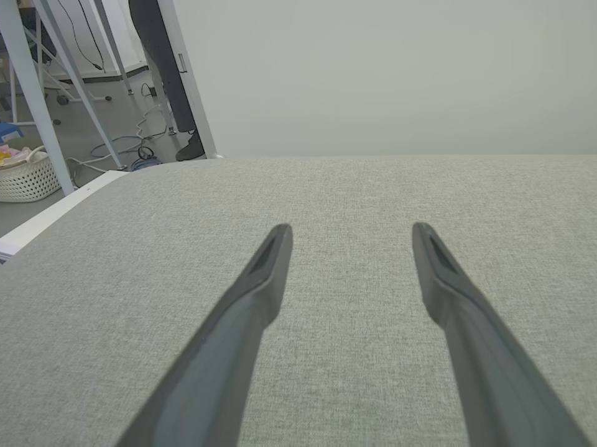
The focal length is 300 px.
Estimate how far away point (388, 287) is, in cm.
21.5
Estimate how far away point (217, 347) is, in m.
0.06
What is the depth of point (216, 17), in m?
0.53
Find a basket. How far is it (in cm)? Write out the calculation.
Position in the image: (23, 182)
Edge pixels: (8, 165), (23, 201)
Size in pixels = √((23 - 8)² + (201 - 165)²) = 39 px
Real size ≈ 13.2 cm
Depth = focal length · real size / size in pixels = 300 · 13.2 / 39 = 101.5 cm
